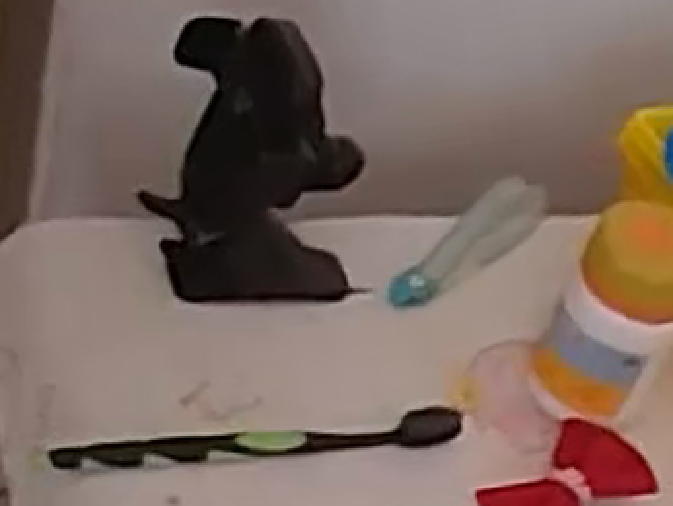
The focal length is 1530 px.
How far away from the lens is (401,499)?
24.16 inches

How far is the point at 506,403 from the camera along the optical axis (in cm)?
66.5

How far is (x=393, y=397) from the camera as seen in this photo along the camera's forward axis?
0.652 m

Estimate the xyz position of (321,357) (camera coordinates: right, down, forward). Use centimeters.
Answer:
(-0.6, 4.5, 66.9)

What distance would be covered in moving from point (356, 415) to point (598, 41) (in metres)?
0.378

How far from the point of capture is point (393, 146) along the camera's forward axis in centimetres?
98.6

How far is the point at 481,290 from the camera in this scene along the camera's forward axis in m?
0.711

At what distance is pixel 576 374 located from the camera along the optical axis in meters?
0.646

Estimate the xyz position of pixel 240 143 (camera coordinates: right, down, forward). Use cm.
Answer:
(-4.1, -4.7, 65.1)

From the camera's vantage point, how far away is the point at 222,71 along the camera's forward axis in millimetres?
670

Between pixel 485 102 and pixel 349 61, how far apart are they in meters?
0.091

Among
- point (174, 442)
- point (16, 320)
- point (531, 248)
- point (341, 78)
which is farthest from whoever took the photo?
point (341, 78)

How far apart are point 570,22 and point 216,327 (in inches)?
14.24

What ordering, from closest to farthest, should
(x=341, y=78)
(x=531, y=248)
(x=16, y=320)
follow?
(x=16, y=320)
(x=531, y=248)
(x=341, y=78)

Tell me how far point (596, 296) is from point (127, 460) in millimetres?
199

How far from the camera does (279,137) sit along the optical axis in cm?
63.0

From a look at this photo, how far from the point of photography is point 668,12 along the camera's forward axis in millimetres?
903

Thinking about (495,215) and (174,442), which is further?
(495,215)

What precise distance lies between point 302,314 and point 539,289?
12.1cm

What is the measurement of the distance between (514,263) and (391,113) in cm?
26.5

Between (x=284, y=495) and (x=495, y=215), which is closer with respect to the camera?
(x=284, y=495)

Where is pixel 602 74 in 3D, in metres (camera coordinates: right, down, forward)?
(0.159, -0.106, 0.941)

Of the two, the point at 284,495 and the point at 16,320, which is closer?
the point at 284,495
